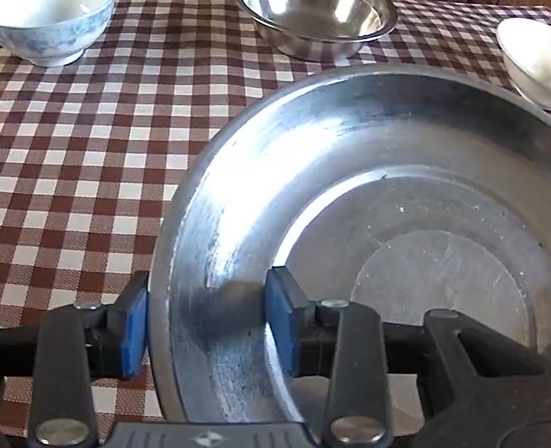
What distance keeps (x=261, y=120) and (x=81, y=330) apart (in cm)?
10.8

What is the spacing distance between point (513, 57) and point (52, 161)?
438mm

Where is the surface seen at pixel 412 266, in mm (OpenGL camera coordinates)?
(52, -17, -184)

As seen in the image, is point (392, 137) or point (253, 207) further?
point (392, 137)

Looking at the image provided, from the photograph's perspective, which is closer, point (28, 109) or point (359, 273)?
point (359, 273)

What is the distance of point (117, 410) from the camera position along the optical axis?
237 mm

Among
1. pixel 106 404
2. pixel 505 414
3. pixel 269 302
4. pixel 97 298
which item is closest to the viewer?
pixel 505 414

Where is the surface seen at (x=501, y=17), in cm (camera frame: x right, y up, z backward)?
(34.3, 28.9, -63.8)

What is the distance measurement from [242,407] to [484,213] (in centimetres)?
12.5

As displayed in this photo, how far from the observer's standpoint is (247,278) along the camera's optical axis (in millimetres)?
170

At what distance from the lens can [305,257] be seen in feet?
0.59

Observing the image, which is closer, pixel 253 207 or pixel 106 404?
pixel 253 207

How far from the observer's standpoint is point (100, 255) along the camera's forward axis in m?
0.30

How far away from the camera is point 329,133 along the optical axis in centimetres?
19.7

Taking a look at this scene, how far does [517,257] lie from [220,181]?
12.5cm

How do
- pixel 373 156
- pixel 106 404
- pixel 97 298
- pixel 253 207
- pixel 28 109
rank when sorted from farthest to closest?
pixel 28 109 > pixel 97 298 > pixel 106 404 > pixel 373 156 > pixel 253 207

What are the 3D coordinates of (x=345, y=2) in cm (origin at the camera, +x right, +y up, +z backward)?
(8.1, 23.7, -50.2)

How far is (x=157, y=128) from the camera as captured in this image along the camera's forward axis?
37.6 cm

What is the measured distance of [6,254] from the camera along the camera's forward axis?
28.3 centimetres

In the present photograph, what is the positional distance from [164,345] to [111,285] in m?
0.17

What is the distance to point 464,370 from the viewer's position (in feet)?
0.26

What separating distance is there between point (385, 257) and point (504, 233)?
56 mm

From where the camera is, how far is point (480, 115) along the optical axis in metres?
0.20
